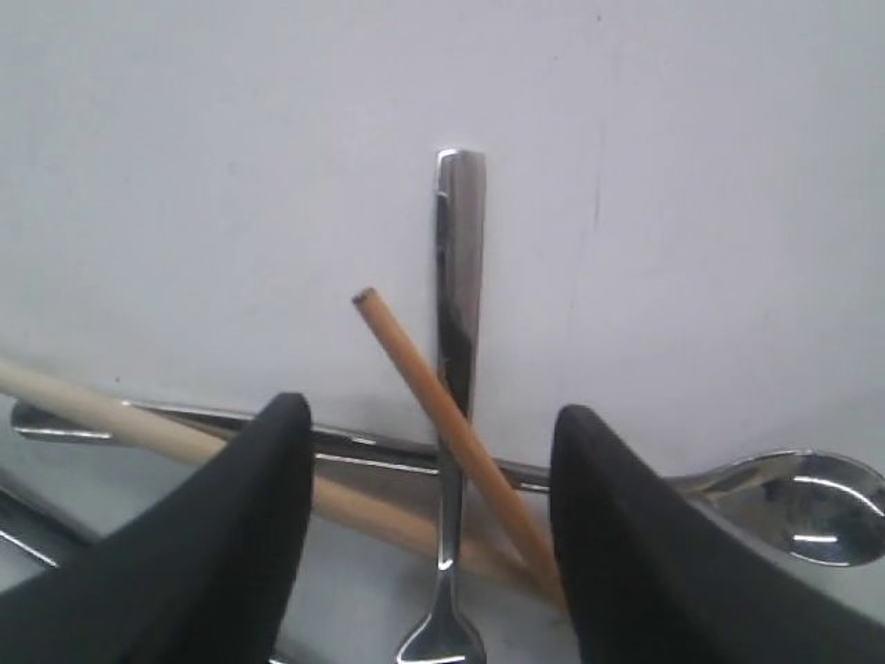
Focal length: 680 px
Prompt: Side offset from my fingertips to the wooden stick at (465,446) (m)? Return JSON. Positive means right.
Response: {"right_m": 0.006}

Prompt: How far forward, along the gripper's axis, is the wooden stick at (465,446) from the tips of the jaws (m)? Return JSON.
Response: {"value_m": 0.026}

